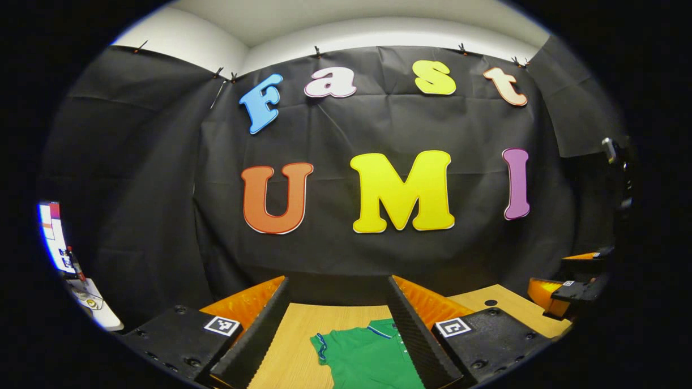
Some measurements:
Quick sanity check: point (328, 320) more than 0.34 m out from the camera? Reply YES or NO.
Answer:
YES.
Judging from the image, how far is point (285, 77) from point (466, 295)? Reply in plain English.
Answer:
Approximately 1.351 m.
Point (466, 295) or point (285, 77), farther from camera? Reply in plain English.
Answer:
Looks like point (285, 77).
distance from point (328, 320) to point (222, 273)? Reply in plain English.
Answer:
They're about 0.502 m apart.
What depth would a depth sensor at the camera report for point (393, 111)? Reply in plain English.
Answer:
I'd estimate 0.594 m.
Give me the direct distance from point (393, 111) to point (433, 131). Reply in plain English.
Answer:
Looks like 0.169 m.
